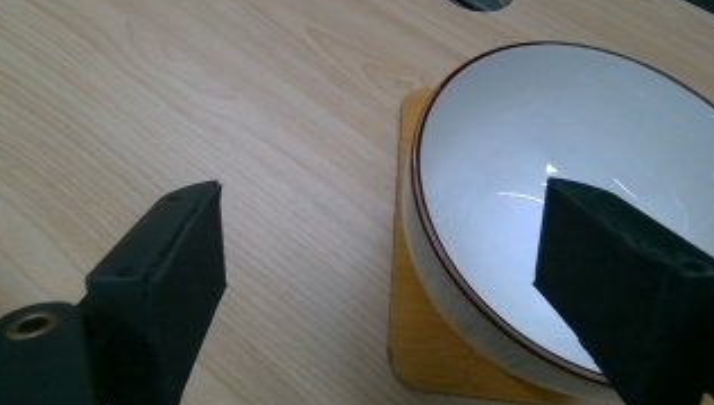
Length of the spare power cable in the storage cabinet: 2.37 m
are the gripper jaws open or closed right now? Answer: The gripper jaws are open, with a wide gap between them.
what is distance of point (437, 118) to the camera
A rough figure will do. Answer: around 156 millimetres
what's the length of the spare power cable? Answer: 2.37 m
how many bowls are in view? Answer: There is one bowl.
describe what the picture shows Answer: A white bowl with a dark brown rim sits on a wooden board on a light wood-grain surface, with two dark gripper jaws in the foreground.
